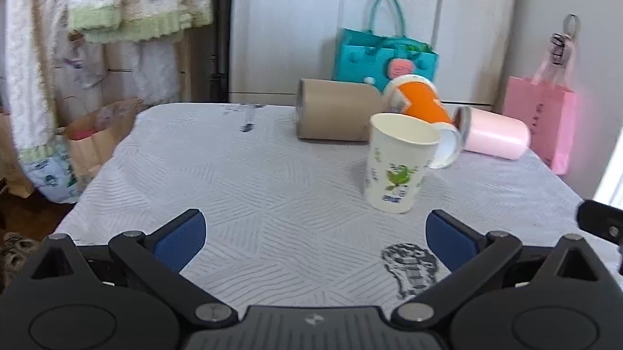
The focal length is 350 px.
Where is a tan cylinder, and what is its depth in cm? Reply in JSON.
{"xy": [334, 110], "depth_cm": 41.7}
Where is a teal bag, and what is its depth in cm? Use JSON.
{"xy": [365, 56], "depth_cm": 94.6}
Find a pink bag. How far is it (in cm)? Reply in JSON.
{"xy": [544, 102], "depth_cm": 91.7}
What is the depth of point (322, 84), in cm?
42.8
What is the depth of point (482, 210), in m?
0.333
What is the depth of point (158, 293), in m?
0.064
